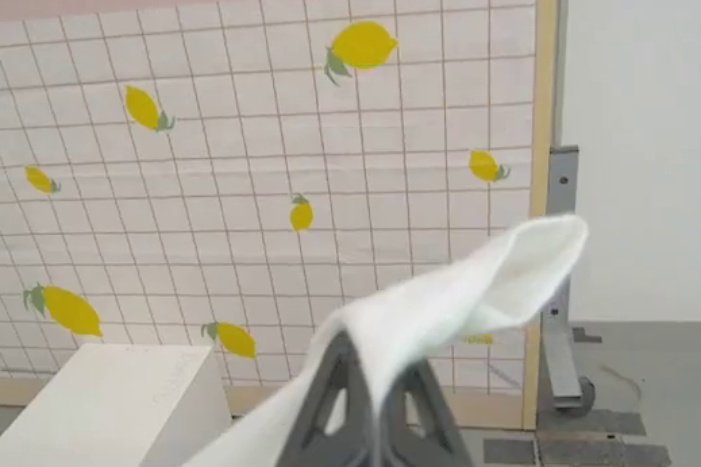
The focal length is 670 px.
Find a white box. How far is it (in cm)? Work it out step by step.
Position in the image: (127, 409)
Endpoints: (27, 406), (229, 412)
Size in the image = √((229 - 27)² + (412 - 406)²) = 202 px
Actual size ≈ 27.6 cm
Depth = focal length × actual size / size in the image = 670 × 27.6 / 202 = 91.5 cm
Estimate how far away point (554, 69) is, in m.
0.715
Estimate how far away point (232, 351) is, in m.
0.983
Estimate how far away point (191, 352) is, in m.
0.977
